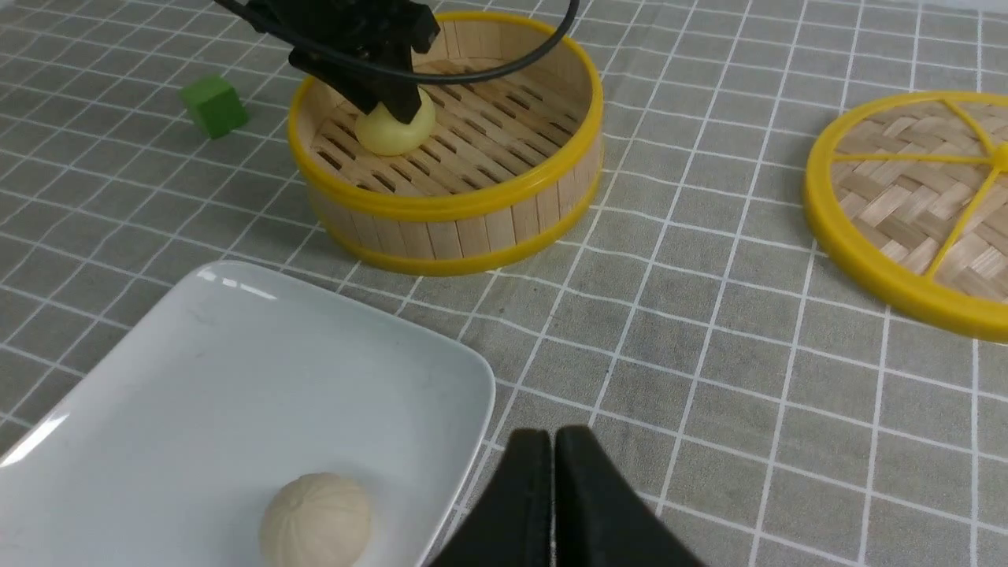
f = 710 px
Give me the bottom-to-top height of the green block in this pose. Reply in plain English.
I'd say 38 millimetres.
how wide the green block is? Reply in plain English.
roughly 43 millimetres
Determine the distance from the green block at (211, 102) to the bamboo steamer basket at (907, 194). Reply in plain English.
517 millimetres or so.
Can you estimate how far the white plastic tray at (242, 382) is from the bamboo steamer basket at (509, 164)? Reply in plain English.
It's about 227 millimetres.
